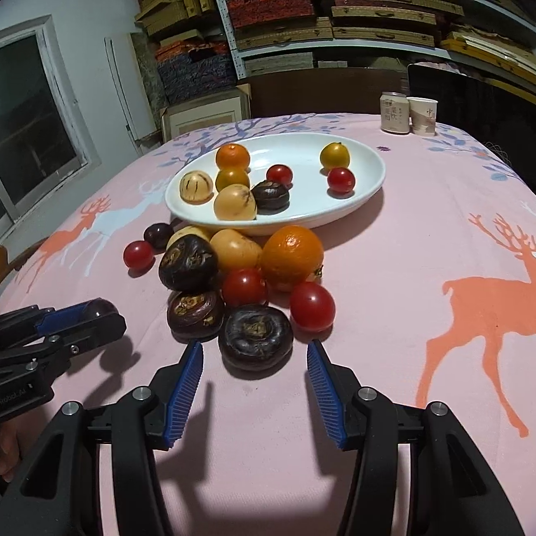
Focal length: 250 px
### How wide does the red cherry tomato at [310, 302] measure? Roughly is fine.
about 3 centimeters

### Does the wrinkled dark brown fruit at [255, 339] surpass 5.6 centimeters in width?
nope

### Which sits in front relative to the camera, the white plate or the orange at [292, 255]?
the orange

